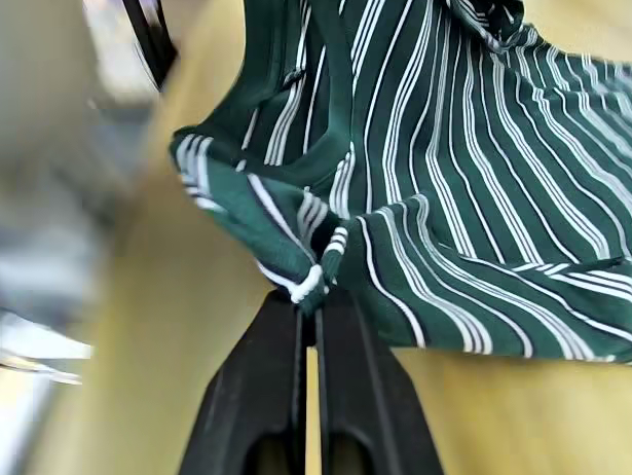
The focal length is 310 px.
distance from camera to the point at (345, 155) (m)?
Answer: around 0.193 m
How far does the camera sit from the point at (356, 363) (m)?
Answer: around 0.062 m
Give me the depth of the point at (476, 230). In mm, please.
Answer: around 182 mm
